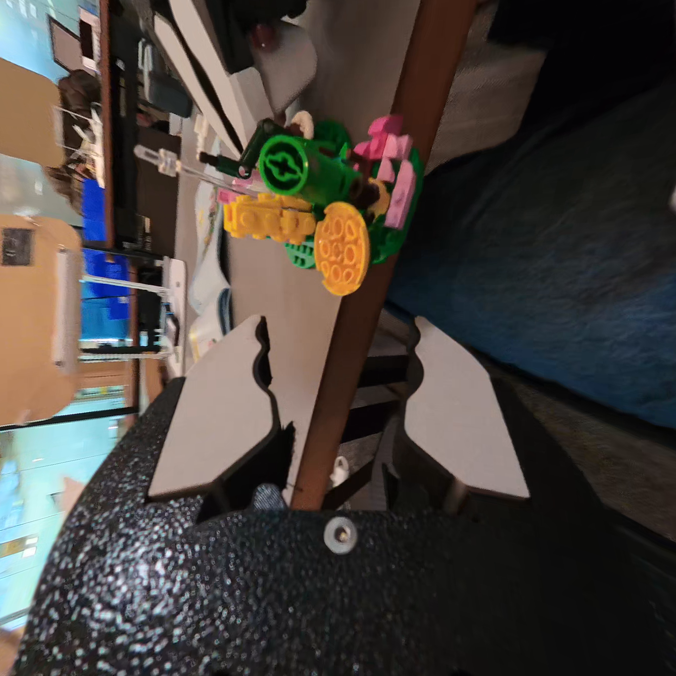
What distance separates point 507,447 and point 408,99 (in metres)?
0.142

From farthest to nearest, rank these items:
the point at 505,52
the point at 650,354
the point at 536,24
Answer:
the point at 505,52 → the point at 536,24 → the point at 650,354

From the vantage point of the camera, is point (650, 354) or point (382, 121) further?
point (650, 354)

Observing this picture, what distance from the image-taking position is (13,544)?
12.971ft

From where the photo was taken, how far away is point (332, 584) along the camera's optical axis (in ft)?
0.143

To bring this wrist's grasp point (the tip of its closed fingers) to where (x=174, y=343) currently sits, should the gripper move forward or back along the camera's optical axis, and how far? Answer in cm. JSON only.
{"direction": "forward", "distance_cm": 38.9}

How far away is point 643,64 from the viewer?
0.204 metres

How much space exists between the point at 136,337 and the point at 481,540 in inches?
83.87

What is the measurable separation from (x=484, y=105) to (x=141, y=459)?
1.072 m

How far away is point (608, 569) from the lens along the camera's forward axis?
0.049 meters

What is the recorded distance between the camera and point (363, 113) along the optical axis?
13.8 cm

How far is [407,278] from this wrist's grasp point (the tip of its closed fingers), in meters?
0.152

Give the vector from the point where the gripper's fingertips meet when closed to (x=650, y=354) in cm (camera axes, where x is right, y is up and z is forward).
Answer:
(16.5, -1.8, 0.6)

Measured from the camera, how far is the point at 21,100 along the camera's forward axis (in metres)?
1.161

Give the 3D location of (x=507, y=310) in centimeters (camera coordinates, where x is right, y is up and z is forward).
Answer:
(12.2, 2.0, 20.4)

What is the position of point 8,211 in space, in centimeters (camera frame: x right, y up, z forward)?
(-313.2, 120.6, 269.4)

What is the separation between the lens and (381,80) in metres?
0.128

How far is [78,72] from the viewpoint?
1.689 meters

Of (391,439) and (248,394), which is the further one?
(391,439)

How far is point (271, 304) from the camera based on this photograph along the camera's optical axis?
8.67 inches

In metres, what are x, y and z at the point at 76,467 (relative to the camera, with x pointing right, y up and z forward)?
(-3.541, -1.755, 3.847)

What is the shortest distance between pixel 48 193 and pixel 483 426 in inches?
166.25

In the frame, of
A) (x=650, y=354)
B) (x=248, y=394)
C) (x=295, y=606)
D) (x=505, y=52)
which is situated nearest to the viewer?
(x=295, y=606)

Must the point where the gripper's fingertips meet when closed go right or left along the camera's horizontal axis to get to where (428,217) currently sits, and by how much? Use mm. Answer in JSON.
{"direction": "right", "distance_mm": 79}

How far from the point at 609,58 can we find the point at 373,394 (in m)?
0.857

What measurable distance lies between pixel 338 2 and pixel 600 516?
243mm

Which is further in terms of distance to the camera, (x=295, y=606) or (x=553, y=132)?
(x=553, y=132)
